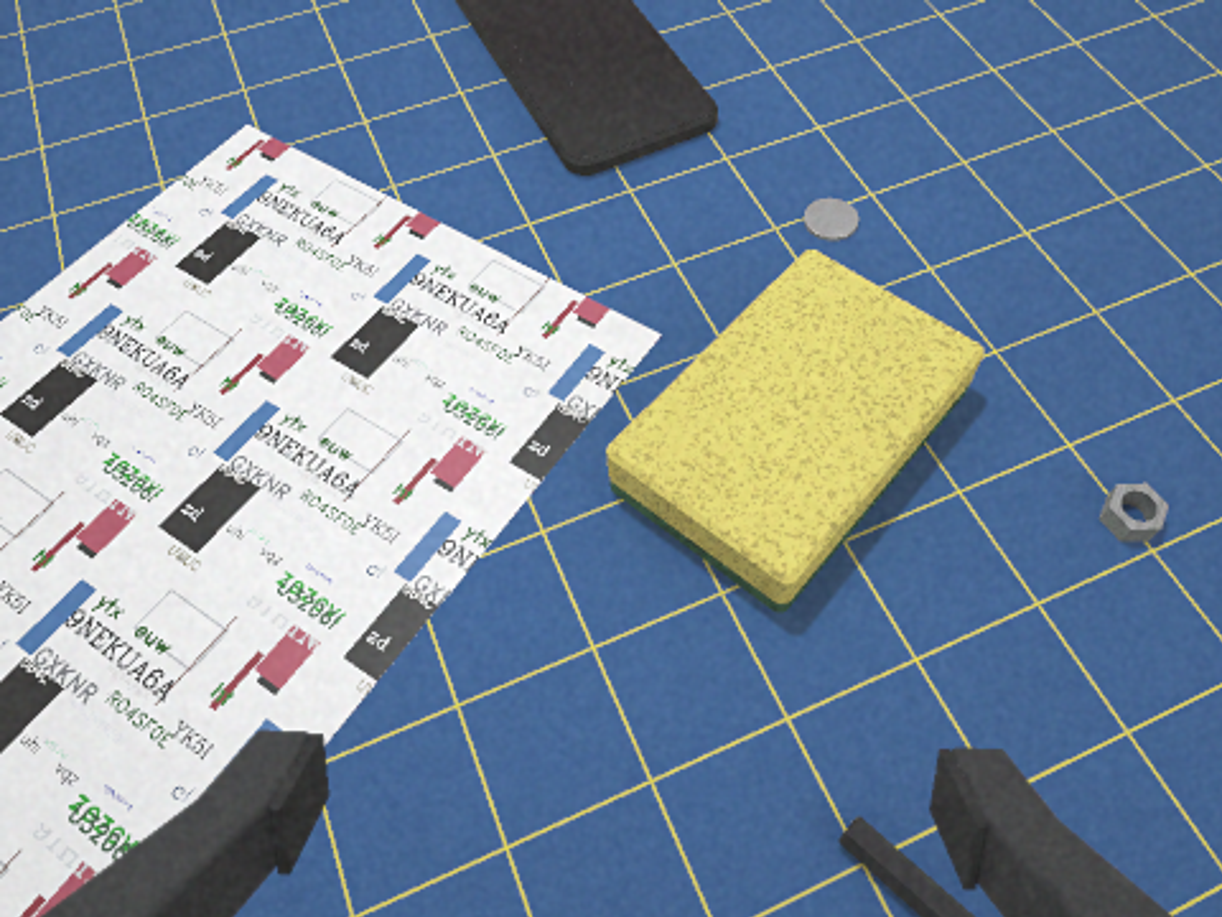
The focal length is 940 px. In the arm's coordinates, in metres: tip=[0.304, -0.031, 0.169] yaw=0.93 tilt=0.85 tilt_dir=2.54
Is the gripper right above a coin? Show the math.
Coin: pixel (831, 220)
Where the gripper would land if it went straight down: (648, 870)
Error right in the picture ~ 0.065 m
Error up in the picture ~ 0.236 m
Picture right, in the arm's axes = (cos(yaw), sin(yaw)) = (cos(0.93), sin(0.93)) = (0.598, 0.802)
Picture up, in the arm's axes = (-sin(yaw), cos(yaw)) = (-0.802, 0.598)
Move = error right * picture right + error up * picture up = 0.065 * (0.598, 0.802) + 0.236 * (-0.802, 0.598) = (-0.150, 0.193) m
New position = tip + move = (0.304, -0.031) + (-0.150, 0.193) = (0.154, 0.162) m
Distance to move = sqrt((-0.150)**2 + 0.193**2) = 0.244 m
Lined up (within 0.02 m)? 0.244 >= 0.02, so no
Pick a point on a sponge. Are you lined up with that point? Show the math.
Sponge: pixel (793, 426)
Where the gripper would land if it went straight down: (648, 870)
Error right in the picture ~ 0.042 m
Error up in the picture ~ 0.126 m
Picture right, in the arm's axes = (cos(yaw), sin(yaw)) = (cos(0.93), sin(0.93)) = (0.598, 0.802)
Picture up, in the arm's axes = (-sin(yaw), cos(yaw)) = (-0.802, 0.598)
Move = error right * picture right + error up * picture up = 0.042 * (0.598, 0.802) + 0.126 * (-0.802, 0.598) = (-0.076, 0.109) m
New position = tip + move = (0.304, -0.031) + (-0.076, 0.109) = (0.228, 0.078) m
Distance to move = sqrt((-0.076)**2 + 0.109**2) = 0.133 m
Lined up (within 0.02 m)? 0.133 >= 0.02, so no
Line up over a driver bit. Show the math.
Driver bit: pixel (935, 902)
Where the gripper would land if it went straight down: (648, 870)
Error right in the picture ~ 0.073 m
Error up in the picture ~ -0.007 m
Picture right, in the arm's axes = (cos(yaw), sin(yaw)) = (cos(0.93), sin(0.93)) = (0.598, 0.802)
Picture up, in the arm's axes = (-sin(yaw), cos(yaw)) = (-0.802, 0.598)
Move = error right * picture right + error up * picture up = 0.073 * (0.598, 0.802) + (-0.007) * (-0.802, 0.598) = (0.049, 0.054) m
New position = tip + move = (0.304, -0.031) + (0.049, 0.054) = (0.353, 0.023) m
Distance to move = sqrt(0.049**2 + 0.054**2) = 0.073 m
Lined up to begin with (within 0.02 m)? 0.073 >= 0.02, so no
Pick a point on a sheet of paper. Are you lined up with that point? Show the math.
Sheet of paper: pixel (250, 482)
Where the gripper would land if it went straight down: (648, 870)
Error right in the picture ~ -0.135 m
Error up in the picture ~ 0.118 m
Picture right, in the arm's axes = (cos(yaw), sin(yaw)) = (cos(0.93), sin(0.93)) = (0.598, 0.802)
Picture up, in the arm's axes = (-sin(yaw), cos(yaw)) = (-0.802, 0.598)
Move = error right * picture right + error up * picture up = -0.135 * (0.598, 0.802) + 0.118 * (-0.802, 0.598) = (-0.175, -0.038) m
New position = tip + move = (0.304, -0.031) + (-0.175, -0.038) = (0.129, -0.069) m
Distance to move = sqrt((-0.175)**2 + (-0.038)**2) = 0.179 m
Lined up (within 0.02 m)? 0.179 >= 0.02, so no
